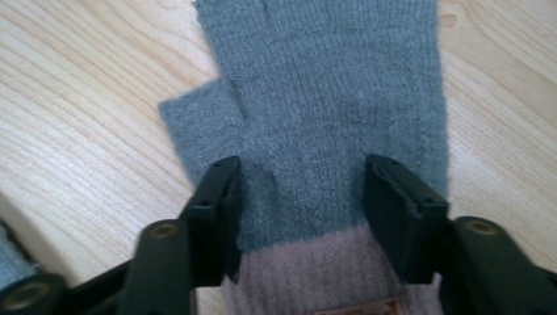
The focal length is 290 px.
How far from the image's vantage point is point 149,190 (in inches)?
4.43

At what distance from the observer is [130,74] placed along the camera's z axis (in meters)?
0.117

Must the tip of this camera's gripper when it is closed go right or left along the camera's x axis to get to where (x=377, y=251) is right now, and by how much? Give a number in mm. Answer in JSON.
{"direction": "right", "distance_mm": 23}

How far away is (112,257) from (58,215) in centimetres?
2.7

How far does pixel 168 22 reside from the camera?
0.119 m

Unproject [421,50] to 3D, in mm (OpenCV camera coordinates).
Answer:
(50, -37, 99)

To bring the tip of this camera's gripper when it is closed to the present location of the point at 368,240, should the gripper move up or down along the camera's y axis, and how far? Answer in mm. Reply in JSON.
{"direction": "down", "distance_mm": 21}

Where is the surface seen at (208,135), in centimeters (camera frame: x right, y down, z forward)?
(-2.3, -0.7, 9.6)

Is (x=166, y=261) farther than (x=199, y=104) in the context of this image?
No

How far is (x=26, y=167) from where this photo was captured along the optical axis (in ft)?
0.371

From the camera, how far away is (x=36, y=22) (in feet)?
0.390

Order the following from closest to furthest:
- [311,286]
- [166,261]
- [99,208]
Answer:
[166,261] → [311,286] → [99,208]

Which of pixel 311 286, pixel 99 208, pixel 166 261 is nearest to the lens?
pixel 166 261

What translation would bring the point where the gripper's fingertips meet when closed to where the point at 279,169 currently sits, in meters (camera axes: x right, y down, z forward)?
(-0.008, -0.002, -0.019)

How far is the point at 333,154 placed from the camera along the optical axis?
0.307 feet

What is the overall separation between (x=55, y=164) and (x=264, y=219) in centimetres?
8.9

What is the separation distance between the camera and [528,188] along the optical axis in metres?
0.114

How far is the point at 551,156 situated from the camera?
0.377 feet

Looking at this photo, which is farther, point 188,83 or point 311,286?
point 188,83

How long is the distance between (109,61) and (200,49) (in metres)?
0.038

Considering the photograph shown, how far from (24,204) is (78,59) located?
0.202 feet

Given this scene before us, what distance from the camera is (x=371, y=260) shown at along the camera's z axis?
0.301 ft

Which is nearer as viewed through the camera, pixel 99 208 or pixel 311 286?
pixel 311 286

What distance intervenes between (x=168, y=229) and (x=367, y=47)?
83 mm

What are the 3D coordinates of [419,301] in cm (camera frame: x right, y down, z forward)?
(4.5, 4.6, 9.1)

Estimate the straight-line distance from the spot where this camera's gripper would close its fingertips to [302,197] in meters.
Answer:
0.021

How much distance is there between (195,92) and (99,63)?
4.3cm
